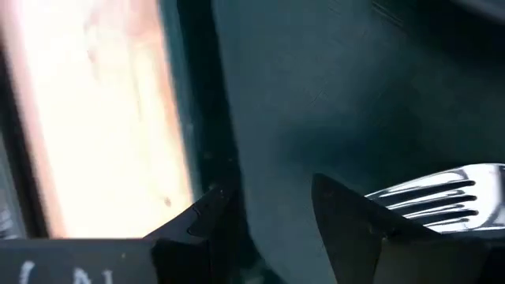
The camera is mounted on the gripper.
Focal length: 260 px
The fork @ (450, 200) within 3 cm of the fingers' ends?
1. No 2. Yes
1.
